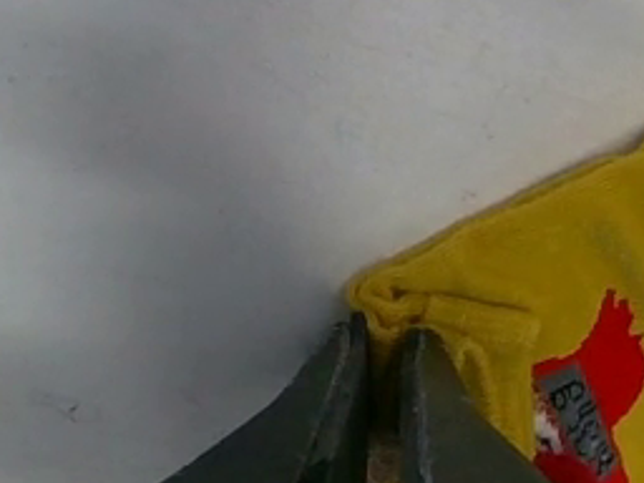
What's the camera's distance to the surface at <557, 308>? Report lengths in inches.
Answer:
6.2 in
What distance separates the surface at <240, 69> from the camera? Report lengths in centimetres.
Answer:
13.0 cm
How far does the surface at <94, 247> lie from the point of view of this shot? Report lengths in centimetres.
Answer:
13.2 cm
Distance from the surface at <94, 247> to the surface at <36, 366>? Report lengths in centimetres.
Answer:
1.8 cm
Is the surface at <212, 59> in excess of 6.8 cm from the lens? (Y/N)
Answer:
Y
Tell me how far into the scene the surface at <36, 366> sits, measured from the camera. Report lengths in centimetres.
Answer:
13.5 cm
